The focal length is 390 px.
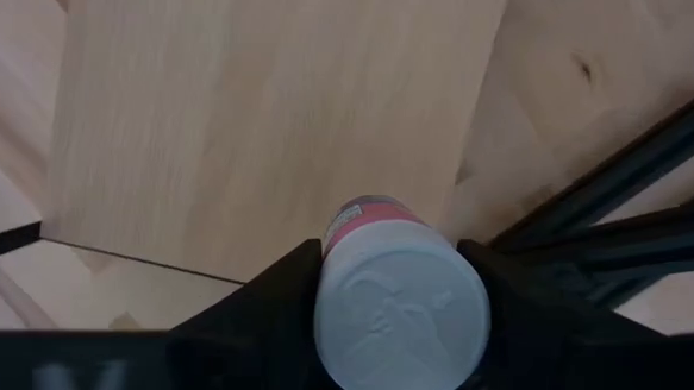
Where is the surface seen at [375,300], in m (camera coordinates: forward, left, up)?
(0.081, -0.006, -0.022)

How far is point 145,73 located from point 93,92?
0.089ft

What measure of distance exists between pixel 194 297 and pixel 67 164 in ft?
0.353

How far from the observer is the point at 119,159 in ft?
0.623

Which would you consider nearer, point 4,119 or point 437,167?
point 437,167

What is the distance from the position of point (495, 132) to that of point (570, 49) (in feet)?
0.216

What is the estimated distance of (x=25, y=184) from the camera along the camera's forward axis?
23.9cm

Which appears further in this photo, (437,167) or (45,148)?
(45,148)

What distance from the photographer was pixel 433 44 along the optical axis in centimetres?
18.1

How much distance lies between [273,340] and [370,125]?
0.139 meters

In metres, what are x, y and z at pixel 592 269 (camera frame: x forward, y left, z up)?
(0.177, -0.116, -0.035)

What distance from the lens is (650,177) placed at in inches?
8.61

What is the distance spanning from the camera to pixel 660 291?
24.4cm

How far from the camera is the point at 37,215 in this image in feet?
0.796

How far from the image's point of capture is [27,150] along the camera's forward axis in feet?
0.774

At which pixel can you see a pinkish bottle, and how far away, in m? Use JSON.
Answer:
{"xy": [401, 300], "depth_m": 0.081}

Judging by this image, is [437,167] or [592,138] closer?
[437,167]

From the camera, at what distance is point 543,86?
22.8cm
